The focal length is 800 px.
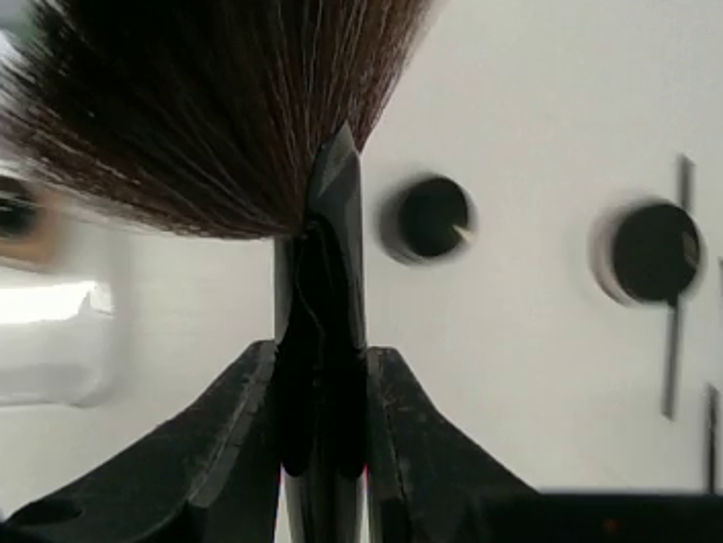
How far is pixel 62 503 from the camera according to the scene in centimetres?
7.4

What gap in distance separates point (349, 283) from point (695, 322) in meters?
0.424

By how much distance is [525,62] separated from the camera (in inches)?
18.66

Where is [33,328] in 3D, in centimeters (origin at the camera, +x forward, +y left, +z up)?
(37.0, 15.2, -2.7)

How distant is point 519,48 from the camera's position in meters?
0.473

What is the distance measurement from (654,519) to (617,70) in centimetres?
50.3

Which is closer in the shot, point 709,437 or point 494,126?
point 494,126

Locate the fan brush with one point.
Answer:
[232, 31]

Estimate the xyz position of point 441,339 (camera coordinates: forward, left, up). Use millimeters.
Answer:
(442, -44, -37)

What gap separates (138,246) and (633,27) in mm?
333

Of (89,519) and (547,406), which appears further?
(547,406)

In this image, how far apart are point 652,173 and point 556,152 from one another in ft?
0.228

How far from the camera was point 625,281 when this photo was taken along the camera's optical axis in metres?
0.457

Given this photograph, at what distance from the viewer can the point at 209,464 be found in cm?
8.8

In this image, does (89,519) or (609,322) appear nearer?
(89,519)

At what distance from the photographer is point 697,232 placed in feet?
1.552

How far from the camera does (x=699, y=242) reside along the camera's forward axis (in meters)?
0.473

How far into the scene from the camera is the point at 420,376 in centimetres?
43.6
